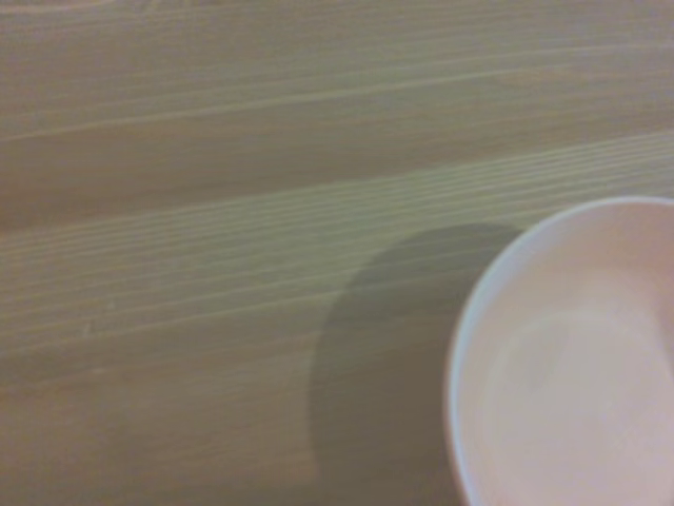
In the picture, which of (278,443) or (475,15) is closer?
(278,443)

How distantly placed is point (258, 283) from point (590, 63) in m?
0.173

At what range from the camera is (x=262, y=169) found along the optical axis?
0.255 meters

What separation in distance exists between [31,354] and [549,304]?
0.187 m

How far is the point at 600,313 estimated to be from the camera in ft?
0.807

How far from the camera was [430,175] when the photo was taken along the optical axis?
0.260 meters

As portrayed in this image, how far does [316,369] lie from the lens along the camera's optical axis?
23.3cm

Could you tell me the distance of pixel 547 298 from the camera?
0.242 metres

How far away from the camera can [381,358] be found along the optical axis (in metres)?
0.236

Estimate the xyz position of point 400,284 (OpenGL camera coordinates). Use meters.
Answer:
(0.025, -0.011, -0.246)

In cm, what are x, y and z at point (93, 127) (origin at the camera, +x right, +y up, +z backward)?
(-9.4, 5.0, -25.4)

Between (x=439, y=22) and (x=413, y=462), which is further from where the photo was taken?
(x=439, y=22)

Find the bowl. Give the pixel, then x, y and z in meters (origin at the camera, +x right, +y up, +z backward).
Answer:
[573,363], at (0.088, -0.040, -0.241)

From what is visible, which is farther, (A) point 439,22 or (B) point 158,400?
(A) point 439,22

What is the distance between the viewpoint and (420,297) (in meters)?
0.245

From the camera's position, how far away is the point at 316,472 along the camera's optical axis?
22.3 centimetres

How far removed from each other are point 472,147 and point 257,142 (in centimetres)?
8.7

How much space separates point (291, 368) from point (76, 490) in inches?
3.16
